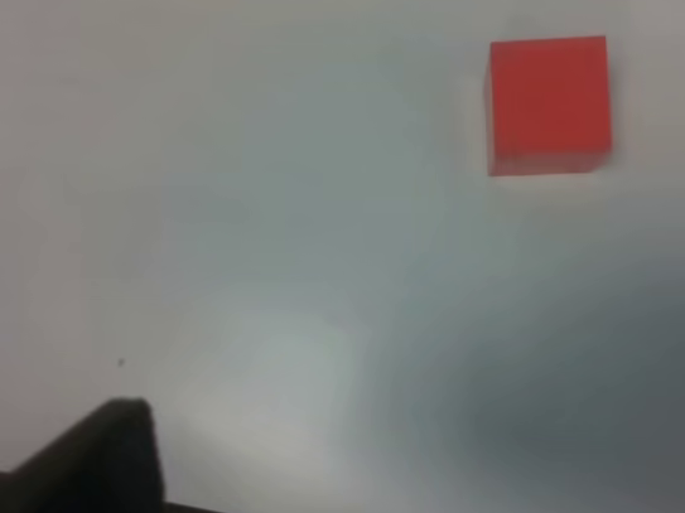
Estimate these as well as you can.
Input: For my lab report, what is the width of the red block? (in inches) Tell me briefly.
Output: The red block: about 1.6 in.
